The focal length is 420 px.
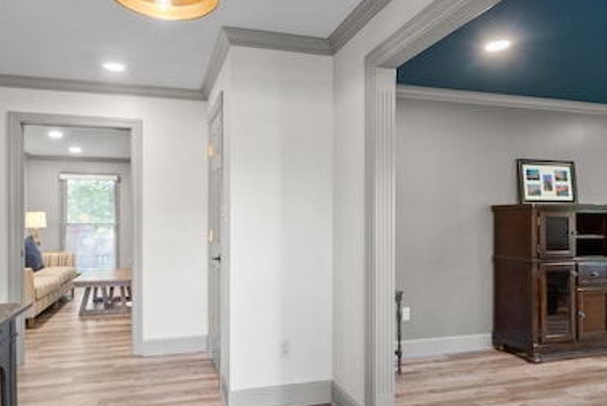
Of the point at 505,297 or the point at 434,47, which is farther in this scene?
the point at 505,297

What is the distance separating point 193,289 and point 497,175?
314 cm

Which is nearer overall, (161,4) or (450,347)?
(161,4)

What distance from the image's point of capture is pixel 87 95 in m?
3.70

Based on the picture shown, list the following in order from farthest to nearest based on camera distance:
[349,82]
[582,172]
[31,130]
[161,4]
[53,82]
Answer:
[31,130] > [582,172] > [53,82] > [349,82] > [161,4]

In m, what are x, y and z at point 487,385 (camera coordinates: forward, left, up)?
(3.23, -1.36, -1.38)

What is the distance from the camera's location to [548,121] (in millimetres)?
4476

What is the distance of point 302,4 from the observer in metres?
2.44

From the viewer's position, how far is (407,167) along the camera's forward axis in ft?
13.1

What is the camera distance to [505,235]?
13.5 feet

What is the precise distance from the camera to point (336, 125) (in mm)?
2868

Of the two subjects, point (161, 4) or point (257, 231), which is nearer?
point (161, 4)

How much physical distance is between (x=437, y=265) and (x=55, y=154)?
22.6 feet

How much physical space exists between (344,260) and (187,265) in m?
1.82

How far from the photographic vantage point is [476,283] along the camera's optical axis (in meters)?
4.18

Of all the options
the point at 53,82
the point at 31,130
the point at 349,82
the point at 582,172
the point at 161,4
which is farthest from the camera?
the point at 31,130

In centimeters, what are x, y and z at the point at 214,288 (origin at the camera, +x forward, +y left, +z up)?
(347, 76, -72)

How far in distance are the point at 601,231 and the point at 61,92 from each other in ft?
16.7

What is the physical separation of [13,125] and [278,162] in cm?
246

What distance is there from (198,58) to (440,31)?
6.25 ft

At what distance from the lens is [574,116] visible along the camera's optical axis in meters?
4.59

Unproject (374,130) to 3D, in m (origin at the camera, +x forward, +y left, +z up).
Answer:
(2.40, -0.39, 0.40)

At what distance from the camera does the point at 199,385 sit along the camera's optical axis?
307 centimetres
